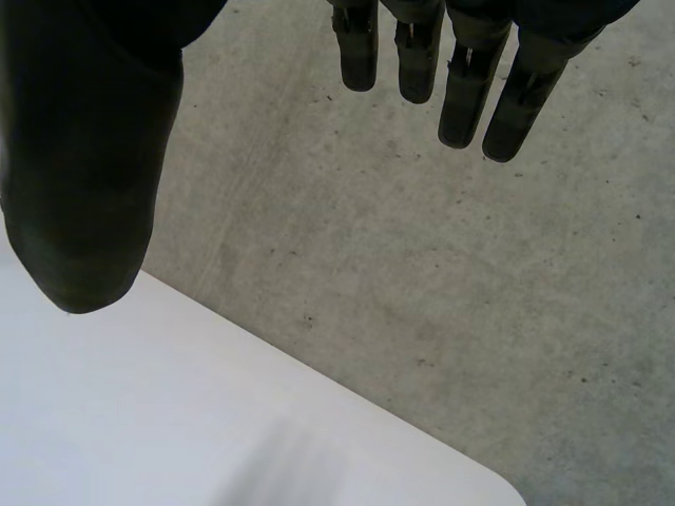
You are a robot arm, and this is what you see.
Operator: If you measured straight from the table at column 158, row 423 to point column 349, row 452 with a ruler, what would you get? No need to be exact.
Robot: Estimated: 27 cm.
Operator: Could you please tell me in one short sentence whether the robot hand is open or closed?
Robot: The hand is open, with its thumb held well apart from its fingers.
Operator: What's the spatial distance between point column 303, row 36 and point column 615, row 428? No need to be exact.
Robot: The distance is about 80 cm.
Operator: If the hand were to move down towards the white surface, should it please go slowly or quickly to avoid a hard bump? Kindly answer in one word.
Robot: Slowly
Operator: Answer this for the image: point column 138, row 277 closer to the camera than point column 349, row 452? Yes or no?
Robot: No
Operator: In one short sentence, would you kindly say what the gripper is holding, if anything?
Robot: The gripper doesn't appear to be holding anything.
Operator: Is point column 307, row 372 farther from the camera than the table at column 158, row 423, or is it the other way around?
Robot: Probably point column 307, row 372.
